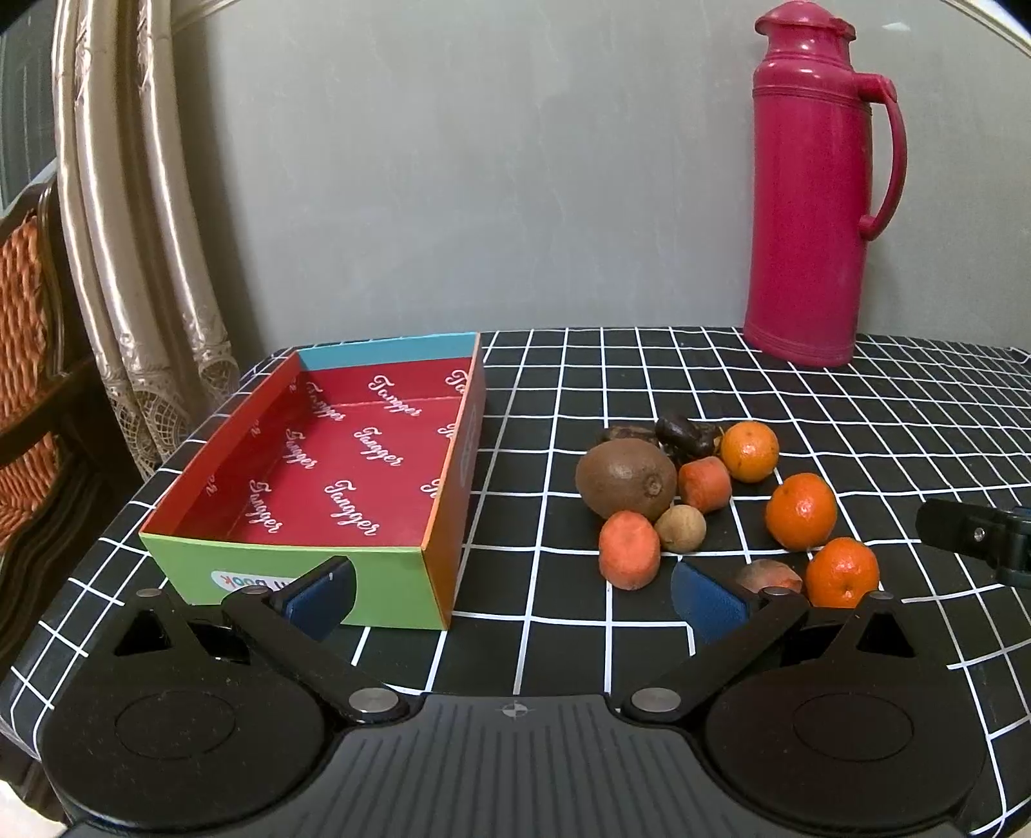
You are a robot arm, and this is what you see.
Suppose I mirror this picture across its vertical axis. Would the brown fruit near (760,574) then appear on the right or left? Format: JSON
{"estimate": "left"}
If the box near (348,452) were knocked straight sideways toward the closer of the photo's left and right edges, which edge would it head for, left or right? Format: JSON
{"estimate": "left"}
